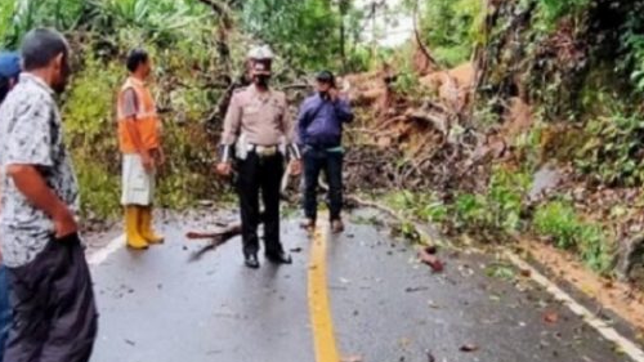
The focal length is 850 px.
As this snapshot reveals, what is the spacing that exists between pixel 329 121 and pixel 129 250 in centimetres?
298

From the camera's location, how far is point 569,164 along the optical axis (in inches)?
440

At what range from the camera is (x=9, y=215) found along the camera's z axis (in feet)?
13.0

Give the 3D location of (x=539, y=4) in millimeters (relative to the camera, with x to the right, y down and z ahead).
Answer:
(3498, -2844, 13910)

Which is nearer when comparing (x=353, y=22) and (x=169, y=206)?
(x=169, y=206)

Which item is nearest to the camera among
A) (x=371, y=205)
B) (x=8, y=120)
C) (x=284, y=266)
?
(x=8, y=120)

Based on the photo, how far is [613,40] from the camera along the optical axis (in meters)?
11.5

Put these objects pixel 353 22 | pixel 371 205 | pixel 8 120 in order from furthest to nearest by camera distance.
1. pixel 353 22
2. pixel 371 205
3. pixel 8 120

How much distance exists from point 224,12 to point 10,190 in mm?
11259

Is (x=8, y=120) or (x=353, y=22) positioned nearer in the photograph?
(x=8, y=120)

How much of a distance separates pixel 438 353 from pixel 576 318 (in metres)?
1.65

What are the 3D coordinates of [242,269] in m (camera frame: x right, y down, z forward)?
(-0.77, 0.86, 8.24)

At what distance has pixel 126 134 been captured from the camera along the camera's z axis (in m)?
8.84

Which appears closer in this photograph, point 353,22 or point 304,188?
point 304,188

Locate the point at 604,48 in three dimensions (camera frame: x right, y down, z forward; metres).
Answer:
(3.80, -1.78, 11.61)

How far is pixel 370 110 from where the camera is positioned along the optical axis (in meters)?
19.3

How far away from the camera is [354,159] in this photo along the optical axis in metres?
15.9

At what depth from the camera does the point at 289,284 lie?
7700 mm

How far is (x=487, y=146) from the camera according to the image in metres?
13.9

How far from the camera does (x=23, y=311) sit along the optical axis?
4008 millimetres

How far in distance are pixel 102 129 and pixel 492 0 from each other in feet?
25.4

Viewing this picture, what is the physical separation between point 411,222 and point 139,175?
4031 mm

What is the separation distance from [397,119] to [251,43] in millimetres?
4364
